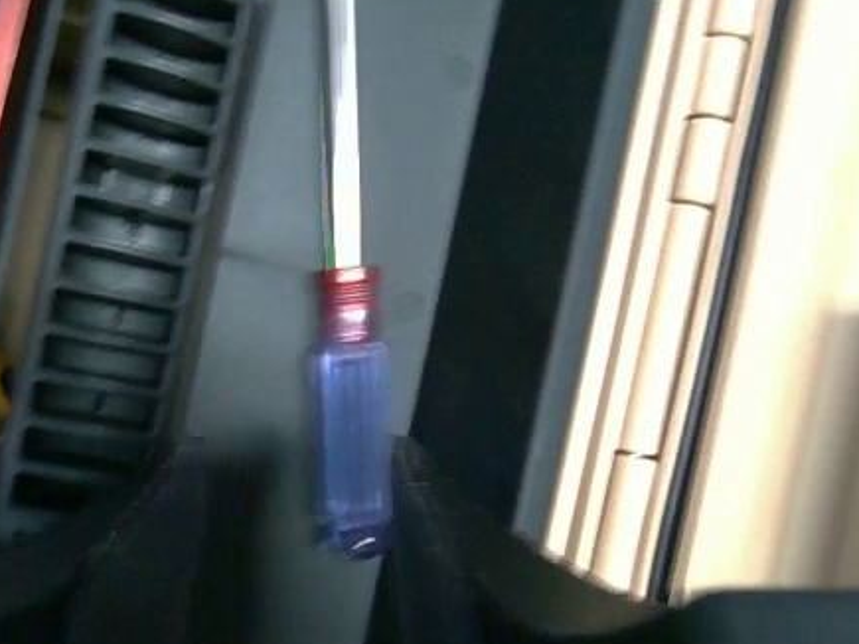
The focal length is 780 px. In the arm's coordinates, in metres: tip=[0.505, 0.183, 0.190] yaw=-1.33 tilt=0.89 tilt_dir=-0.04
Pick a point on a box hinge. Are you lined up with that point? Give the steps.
Box hinge: pixel (723, 180)
Where the gripper would land if lowered straight down: (241, 427)
Error right in the picture ≈ 0.096 m
Error up in the picture ≈ 0.059 m
Picture right, in the arm's axes = (cos(yaw), sin(yaw)) = (cos(-1.33), sin(-1.33)) = (0.238, -0.971)
Picture up, in the arm's axes = (-sin(yaw), cos(yaw)) = (0.971, 0.238)
Move = error right * picture right + error up * picture up = 0.096 * (0.238, -0.971) + 0.059 * (0.971, 0.238) = (0.080, -0.079) m
New position = tip + move = (0.505, 0.183) + (0.080, -0.079) = (0.585, 0.104) m
Length of the move = sqrt(0.080^2 + (-0.079)^2) = 0.112 m
Lined up (within 0.02 m)? 0.112 >= 0.02, so no
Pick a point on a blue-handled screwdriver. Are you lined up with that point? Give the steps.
Blue-handled screwdriver: pixel (348, 427)
Where the gripper would land if lowered straight down: (241, 427)
Error right in the picture ≈ 0.026 m
Error up in the picture ≈ 0.000 m
Picture right, in the arm's axes = (cos(yaw), sin(yaw)) = (cos(-1.33), sin(-1.33)) = (0.238, -0.971)
Picture up, in the arm's axes = (-sin(yaw), cos(yaw)) = (0.971, 0.238)
Move = error right * picture right + error up * picture up = 0.026 * (0.238, -0.971) + 0.000 * (0.971, 0.238) = (0.006, -0.025) m
New position = tip + move = (0.505, 0.183) + (0.006, -0.025) = (0.511, 0.158) m
Length of the move = sqrt(0.006^2 + (-0.025)^2) = 0.026 m
Lined up (within 0.02 m)? 0.026 >= 0.02, so no
